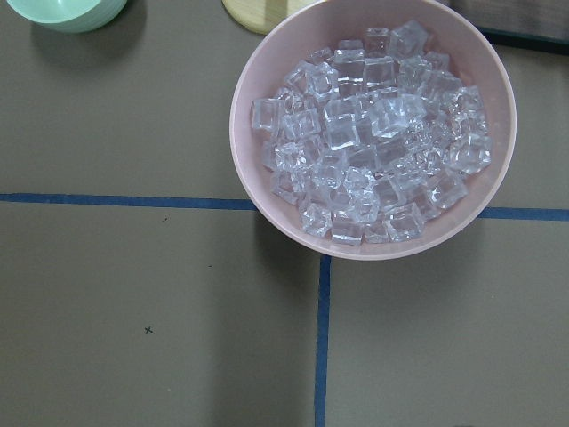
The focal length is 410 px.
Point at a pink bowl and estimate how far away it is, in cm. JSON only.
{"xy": [324, 22], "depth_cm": 33.1}
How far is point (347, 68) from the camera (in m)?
0.340
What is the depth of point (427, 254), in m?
0.373
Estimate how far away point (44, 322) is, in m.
0.412
